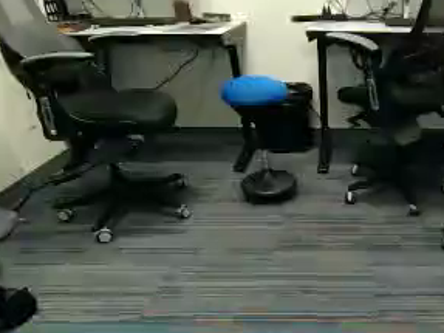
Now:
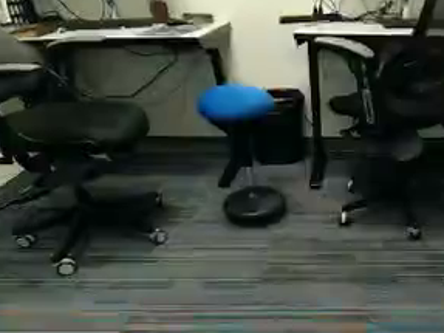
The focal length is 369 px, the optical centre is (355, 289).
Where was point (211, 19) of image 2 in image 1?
[228, 18]
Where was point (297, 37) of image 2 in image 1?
[309, 34]
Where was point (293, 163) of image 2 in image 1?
[301, 152]
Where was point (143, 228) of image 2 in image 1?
[170, 204]
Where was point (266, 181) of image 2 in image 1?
[279, 165]
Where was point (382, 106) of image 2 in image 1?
[386, 94]
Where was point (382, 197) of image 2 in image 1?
[385, 180]
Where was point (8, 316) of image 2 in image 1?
[56, 275]
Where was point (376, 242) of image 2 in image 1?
[379, 217]
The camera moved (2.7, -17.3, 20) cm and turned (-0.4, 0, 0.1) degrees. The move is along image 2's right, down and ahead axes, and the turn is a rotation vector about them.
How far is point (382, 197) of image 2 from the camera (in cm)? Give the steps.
Match in image 1: (385, 180)
Lens distortion: small
Without the rotation = (385, 180) rotated by (0.4, 0, -0.1) degrees = (385, 177)
Shift in y = 177 - 197 = -20 px
Pixels from centre = 177 - 289 = -112 px
Depth = (focal length * move down - pixels from centre * move ahead) / shift = (369 * (-17.3) - (-112) * 20) / (-20) = (-6383.7 - (-2240)) / (-20) = -4143.7 / (-20) = 207.2 cm
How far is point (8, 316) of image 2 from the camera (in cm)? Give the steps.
Match in image 1: (56, 275)
Lens distortion: too large to triangulate
Depth by eye: about 138.2 cm
